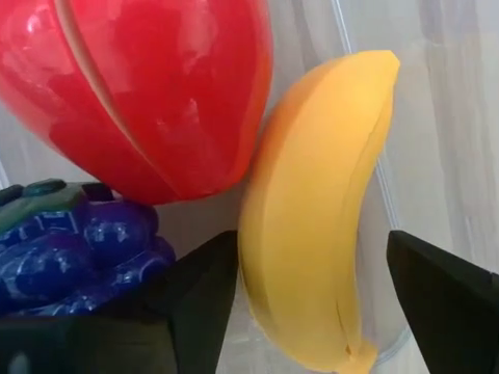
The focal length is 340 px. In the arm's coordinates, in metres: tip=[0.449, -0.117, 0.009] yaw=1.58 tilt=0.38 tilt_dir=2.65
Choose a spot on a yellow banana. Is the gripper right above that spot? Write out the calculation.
Yellow banana: at (313, 229)
Spot straight below the gripper: (315, 248)
Offset right in the image ~ -0.006 m
Offset up in the image ~ 0.009 m
Image right, in the arm's axes = (cos(yaw), sin(yaw)) = (cos(1.58), sin(1.58)) = (-0.009, 1.000)
Image up, in the arm's axes = (-sin(yaw), cos(yaw)) = (-1.000, -0.009)
Move = offset right * image right + offset up * image up = -0.006 * (-0.009, 1.000) + 0.009 * (-1.000, -0.009) = (-0.009, -0.006) m
New position = tip + move = (0.449, -0.117) + (-0.009, -0.006) = (0.440, -0.123) m
Length of the move = sqrt((-0.009)**2 + (-0.006)**2) = 0.011 m
Lined up (within 0.02 m)? 0.011 < 0.02, so yes
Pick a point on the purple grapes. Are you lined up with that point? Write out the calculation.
Purple grapes: at (54, 255)
Spot straight below the gripper: (315, 248)
Offset right in the image ~ -0.062 m
Offset up in the image ~ 0.008 m, after correcting for the viewing angle (in raw pixels, the point is below the landing spot)
Image right, in the arm's axes = (cos(yaw), sin(yaw)) = (cos(1.58), sin(1.58)) = (-0.009, 1.000)
Image up, in the arm's axes = (-sin(yaw), cos(yaw)) = (-1.000, -0.009)
Move = offset right * image right + offset up * image up = -0.062 * (-0.009, 1.000) + 0.008 * (-1.000, -0.009) = (-0.007, -0.062) m
New position = tip + move = (0.449, -0.117) + (-0.007, -0.062) = (0.442, -0.179) m
Length of the move = sqrt((-0.007)**2 + (-0.062)**2) = 0.062 m
Lined up (within 0.02 m)? 0.062 >= 0.02, so no
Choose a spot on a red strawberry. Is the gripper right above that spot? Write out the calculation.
Red strawberry: at (127, 95)
Spot straight below the gripper: (315, 248)
Offset right in the image ~ -0.047 m
Offset up in the image ~ 0.037 m
Image right, in the arm's axes = (cos(yaw), sin(yaw)) = (cos(1.58), sin(1.58)) = (-0.009, 1.000)
Image up, in the arm's axes = (-sin(yaw), cos(yaw)) = (-1.000, -0.009)
Move = offset right * image right + offset up * image up = -0.047 * (-0.009, 1.000) + 0.037 * (-1.000, -0.009) = (-0.037, -0.047) m
New position = tip + move = (0.449, -0.117) + (-0.037, -0.047) = (0.412, -0.164) m
Length of the move = sqrt((-0.037)**2 + (-0.047)**2) = 0.060 m
Lined up (within 0.02 m)? 0.060 >= 0.02, so no
